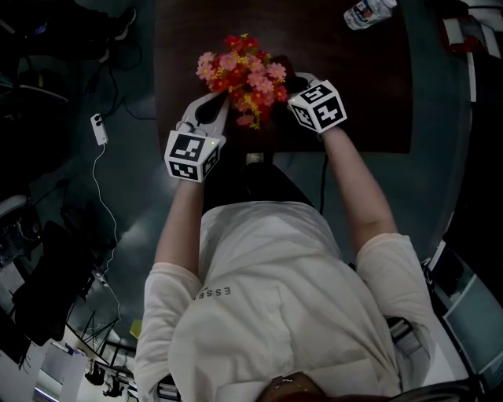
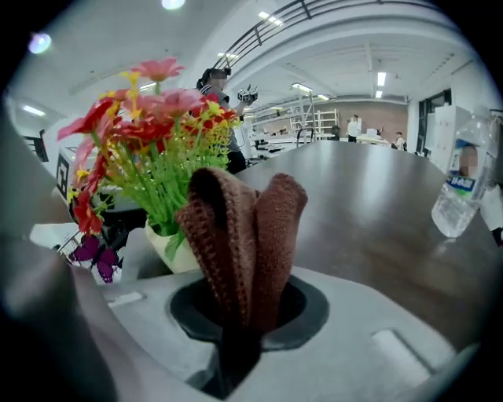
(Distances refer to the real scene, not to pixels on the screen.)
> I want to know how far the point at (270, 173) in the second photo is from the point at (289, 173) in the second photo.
~0.061 m
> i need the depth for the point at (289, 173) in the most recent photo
Depth: 0.359 m.
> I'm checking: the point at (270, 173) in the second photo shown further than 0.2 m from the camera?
Yes.
